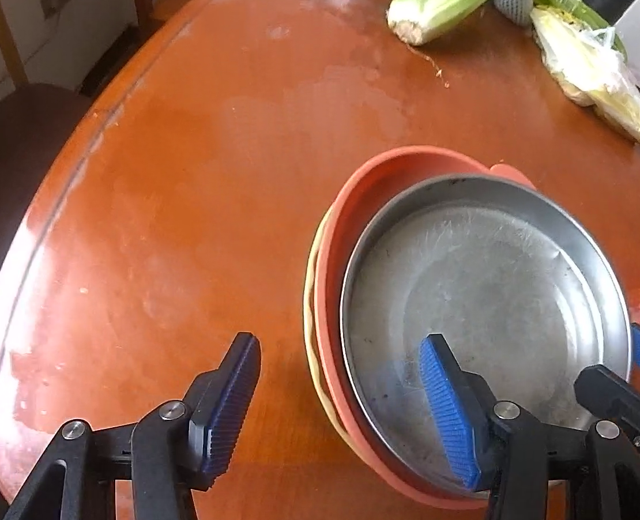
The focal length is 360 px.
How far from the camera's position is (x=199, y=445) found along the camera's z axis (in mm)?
70

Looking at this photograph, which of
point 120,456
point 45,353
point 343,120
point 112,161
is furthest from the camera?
point 343,120

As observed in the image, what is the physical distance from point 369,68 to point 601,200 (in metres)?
0.24

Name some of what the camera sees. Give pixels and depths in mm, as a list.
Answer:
- round wooden table (212, 177): 164 mm
- orange plastic plate (373, 195): 144 mm
- steel plate (494, 304): 140 mm

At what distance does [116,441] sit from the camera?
0.07 metres

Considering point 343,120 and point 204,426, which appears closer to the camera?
point 204,426

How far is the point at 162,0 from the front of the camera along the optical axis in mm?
685

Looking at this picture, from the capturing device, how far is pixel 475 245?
5.73 inches

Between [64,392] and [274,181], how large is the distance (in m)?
0.14

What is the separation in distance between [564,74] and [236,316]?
1.315ft

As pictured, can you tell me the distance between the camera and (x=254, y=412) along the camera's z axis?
131mm

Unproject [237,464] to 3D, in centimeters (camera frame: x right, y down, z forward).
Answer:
(-3.3, 8.0, 12.1)

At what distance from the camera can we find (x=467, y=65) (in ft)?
0.86

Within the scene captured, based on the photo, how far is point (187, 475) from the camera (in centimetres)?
6.5

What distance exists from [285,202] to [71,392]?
0.432 feet

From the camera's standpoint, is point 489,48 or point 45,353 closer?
point 45,353

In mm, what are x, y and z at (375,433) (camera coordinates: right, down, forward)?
(17, 57, 106)

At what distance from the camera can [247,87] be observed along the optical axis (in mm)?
191
